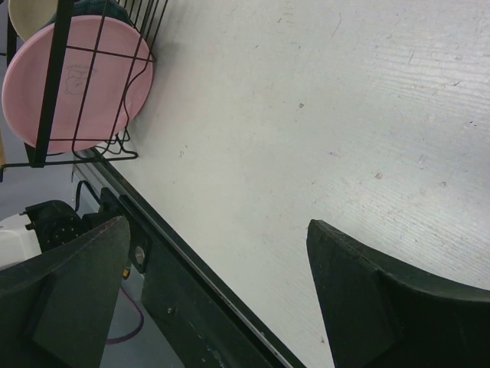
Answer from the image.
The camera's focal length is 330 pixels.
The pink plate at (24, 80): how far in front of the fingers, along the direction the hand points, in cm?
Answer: Approx. 23.5 centimetres
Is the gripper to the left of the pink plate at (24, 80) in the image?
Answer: Nope
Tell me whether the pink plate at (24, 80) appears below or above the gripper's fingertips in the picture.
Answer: Above
